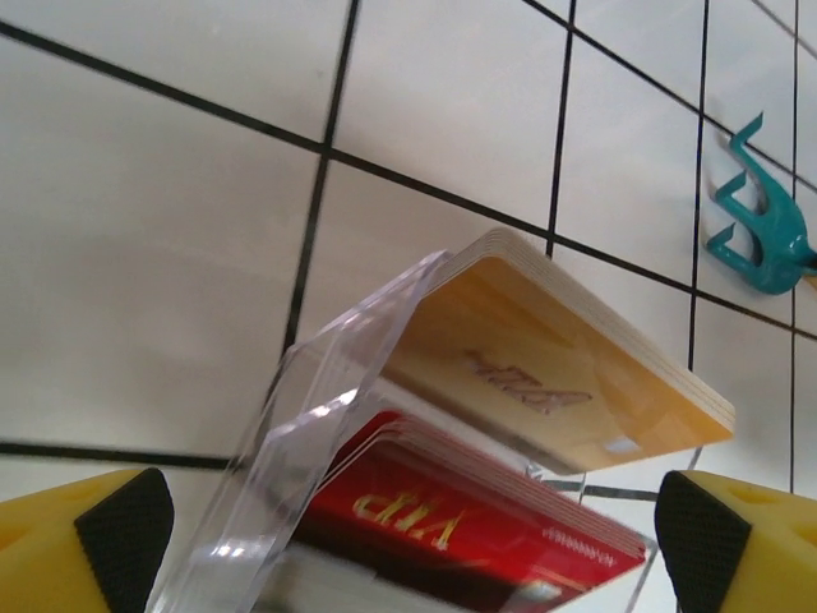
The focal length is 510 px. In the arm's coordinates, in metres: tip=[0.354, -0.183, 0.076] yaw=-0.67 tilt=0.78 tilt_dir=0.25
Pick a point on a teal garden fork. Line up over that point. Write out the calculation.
Teal garden fork: pixel (766, 211)
Spot straight below the gripper: (380, 480)
Error right in the picture ≈ 0.264 m
Error up in the picture ≈ 0.114 m
Picture right, in the arm's axes = (cos(yaw), sin(yaw)) = (cos(-0.67), sin(-0.67)) = (0.784, -0.621)
Picture up, in the arm's axes = (-sin(yaw), cos(yaw)) = (0.621, 0.784)
Move = error right * picture right + error up * picture up = 0.264 * (0.784, -0.621) + 0.114 * (0.621, 0.784) = (0.278, -0.075) m
Target = tip + move = (0.354, -0.183) + (0.278, -0.075) = (0.632, -0.258) m
Length of the move = sqrt(0.278^2 + (-0.075)^2) = 0.288 m
Lined up before moving (within 0.02 m)? 0.288 >= 0.02, so no
